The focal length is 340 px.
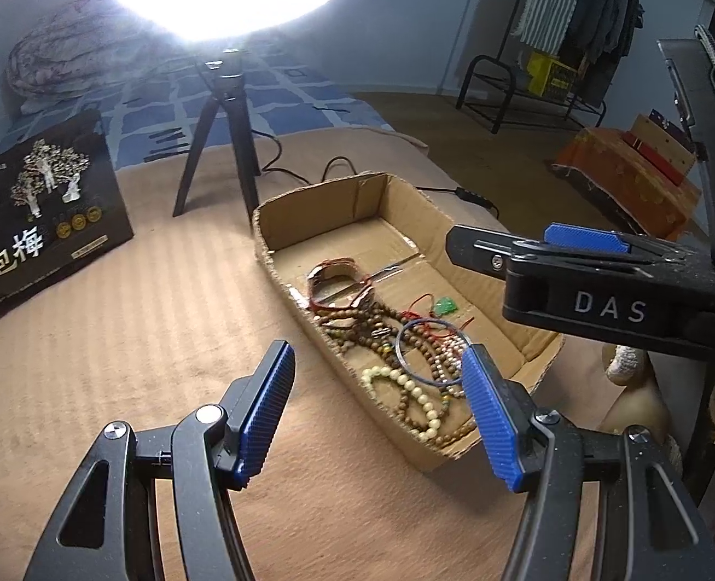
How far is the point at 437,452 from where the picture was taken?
0.180m

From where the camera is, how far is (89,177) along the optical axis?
24.7cm

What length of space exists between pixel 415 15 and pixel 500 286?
1.844m

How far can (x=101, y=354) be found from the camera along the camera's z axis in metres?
0.233

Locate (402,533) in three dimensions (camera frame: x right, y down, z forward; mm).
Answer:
(29, 176, 195)

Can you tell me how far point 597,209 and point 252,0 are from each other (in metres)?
1.648

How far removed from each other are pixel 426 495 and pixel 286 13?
0.414 meters

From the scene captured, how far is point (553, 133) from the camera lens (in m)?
1.898

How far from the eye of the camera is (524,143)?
159.3 cm

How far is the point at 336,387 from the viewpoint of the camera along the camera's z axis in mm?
263

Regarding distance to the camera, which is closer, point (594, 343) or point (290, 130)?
point (594, 343)

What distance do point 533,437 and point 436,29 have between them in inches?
83.73

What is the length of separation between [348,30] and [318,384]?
1.749 m

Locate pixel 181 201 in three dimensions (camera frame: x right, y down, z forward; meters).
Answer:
(-0.211, -0.101, 0.353)

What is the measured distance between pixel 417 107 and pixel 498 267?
181.3 cm

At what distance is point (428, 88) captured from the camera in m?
1.821

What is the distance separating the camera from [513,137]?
1.614 metres

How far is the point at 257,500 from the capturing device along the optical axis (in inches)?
7.70

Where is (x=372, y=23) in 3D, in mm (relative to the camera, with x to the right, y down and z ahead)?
(58, -1374, 1342)

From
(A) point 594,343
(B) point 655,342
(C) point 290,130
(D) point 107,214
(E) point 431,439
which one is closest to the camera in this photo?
(B) point 655,342

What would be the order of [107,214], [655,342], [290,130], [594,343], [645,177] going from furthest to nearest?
[645,177] → [290,130] → [594,343] → [107,214] → [655,342]

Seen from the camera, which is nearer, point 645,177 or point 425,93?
point 645,177

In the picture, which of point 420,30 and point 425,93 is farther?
point 425,93
